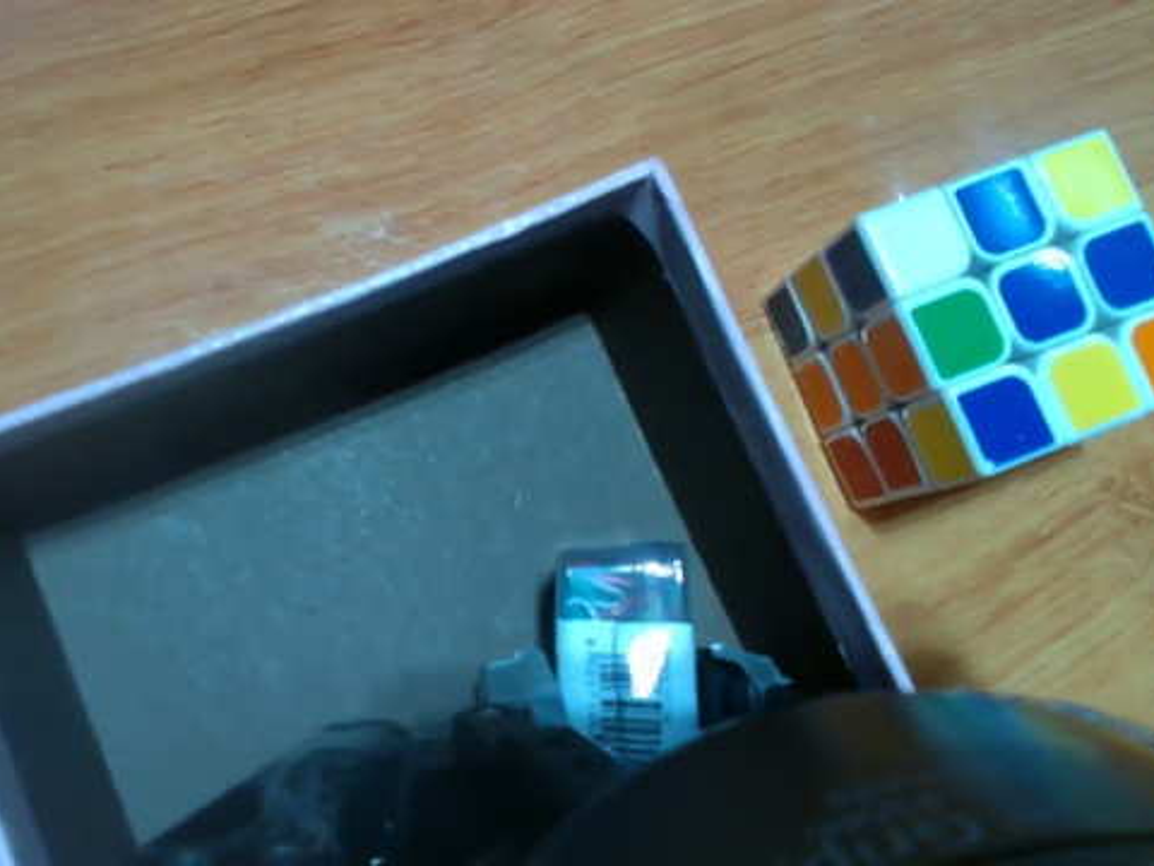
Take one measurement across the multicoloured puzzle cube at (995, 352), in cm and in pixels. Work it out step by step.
True size ≈ 5.4 cm
Edge pixels: (931, 192), (1037, 457)
Size in the image = √((1037 − 931)² + (457 − 192)²) = 285 px
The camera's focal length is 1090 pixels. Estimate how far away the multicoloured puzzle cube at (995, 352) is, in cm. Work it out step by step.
Depth = focal length × true size / size in the image = 1090 × 5.4 / 285 = 20.7 cm
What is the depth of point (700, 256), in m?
0.190
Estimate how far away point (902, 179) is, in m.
0.272
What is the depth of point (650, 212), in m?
0.199
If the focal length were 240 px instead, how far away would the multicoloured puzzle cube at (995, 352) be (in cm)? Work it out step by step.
Depth = focal length × true size / size in the image = 240 × 5.4 / 285 = 4.5 cm
